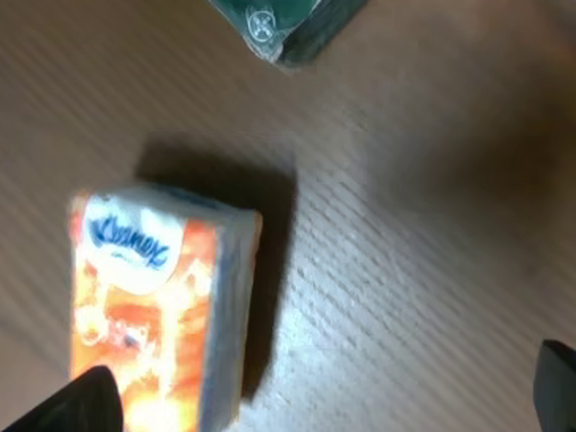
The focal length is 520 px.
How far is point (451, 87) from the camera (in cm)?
13.5
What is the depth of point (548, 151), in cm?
13.0
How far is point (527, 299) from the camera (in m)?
0.139
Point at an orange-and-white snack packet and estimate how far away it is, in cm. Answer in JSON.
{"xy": [163, 242], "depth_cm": 13.9}
